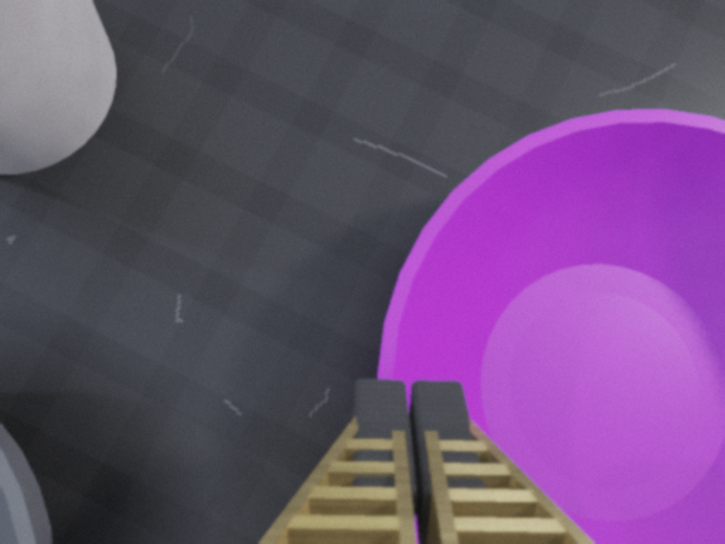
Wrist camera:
Point 647,363 — depth? (Unit: cm)
Roughly 16.3 cm from the viewpoint.
Quick check: how far is point 310,265 from the bowl @ 586,319? (Unit: cm)
I get 7.6 cm.
I need to know: is point 186,330 over 9.9 cm from the camera? Write 1 for yes and 0 for no.
1
